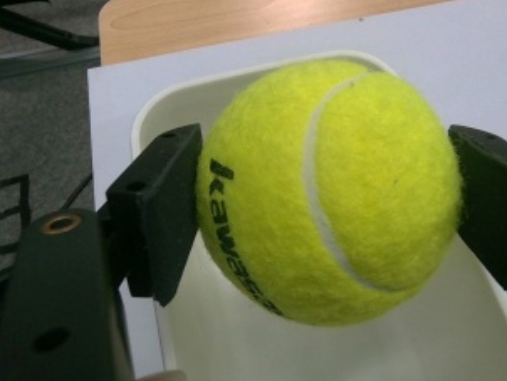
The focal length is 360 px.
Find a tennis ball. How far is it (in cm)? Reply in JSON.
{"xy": [328, 182], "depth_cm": 7.5}
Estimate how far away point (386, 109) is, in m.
0.082
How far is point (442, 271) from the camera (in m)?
0.135
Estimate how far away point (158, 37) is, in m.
0.299
